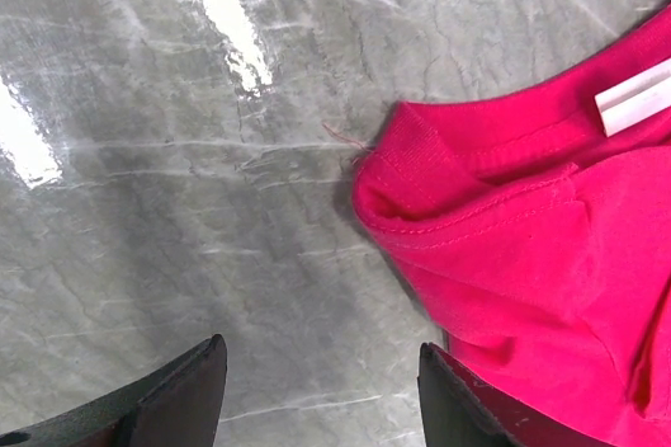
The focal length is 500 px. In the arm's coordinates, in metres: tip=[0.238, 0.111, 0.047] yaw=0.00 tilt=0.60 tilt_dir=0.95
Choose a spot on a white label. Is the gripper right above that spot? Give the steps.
White label: pixel (641, 95)
Going straight down, the gripper lands at: (286, 302)
Offset right in the picture ≈ 0.117 m
Offset up in the picture ≈ 0.071 m
Picture right, in the arm's axes = (cos(yaw), sin(yaw)) = (cos(0.00), sin(0.00)) = (1.000, 0.000)
Picture up, in the arm's axes = (-sin(yaw), cos(yaw)) = (0.000, 1.000)
Move = offset right × picture right + offset up × picture up = 0.117 × (1.000, 0.000) + 0.071 × (0.000, 1.000) = (0.117, 0.071) m
Target = tip + move = (0.238, 0.111) + (0.117, 0.071) = (0.355, 0.182) m
Length of the move = √(0.117² + 0.071²) = 0.137 m
Lined up (within 0.02 m)? 0.137 ≥ 0.02, so no
